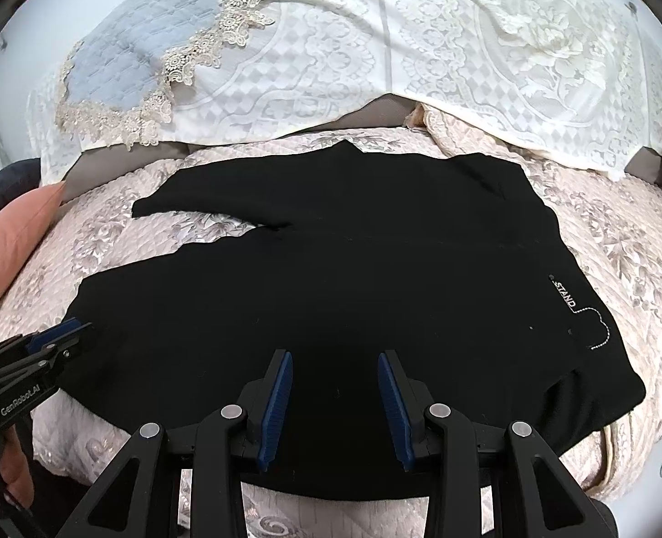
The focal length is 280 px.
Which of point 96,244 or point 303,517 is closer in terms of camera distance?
point 303,517

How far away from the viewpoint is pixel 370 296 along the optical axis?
0.659 ft

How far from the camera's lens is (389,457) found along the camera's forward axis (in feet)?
0.42

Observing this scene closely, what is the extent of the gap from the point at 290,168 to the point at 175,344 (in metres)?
0.26

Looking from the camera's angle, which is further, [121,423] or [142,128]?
[142,128]

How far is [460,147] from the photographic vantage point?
1.281 feet

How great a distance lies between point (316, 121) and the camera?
0.49m

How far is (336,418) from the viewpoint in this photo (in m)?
0.15

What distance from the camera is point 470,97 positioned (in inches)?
16.59

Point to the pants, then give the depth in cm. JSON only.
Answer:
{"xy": [336, 277], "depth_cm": 21.9}

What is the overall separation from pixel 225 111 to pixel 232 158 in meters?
0.12

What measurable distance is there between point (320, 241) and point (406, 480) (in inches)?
7.86

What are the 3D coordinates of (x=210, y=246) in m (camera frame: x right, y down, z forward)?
(-0.124, -0.024, 0.272)

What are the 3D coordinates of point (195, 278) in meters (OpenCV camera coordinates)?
(-0.127, 0.008, 0.243)

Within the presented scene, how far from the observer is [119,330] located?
214 mm

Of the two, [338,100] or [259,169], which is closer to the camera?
[259,169]

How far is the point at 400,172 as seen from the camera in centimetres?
31.2

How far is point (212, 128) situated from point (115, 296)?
1.370 feet
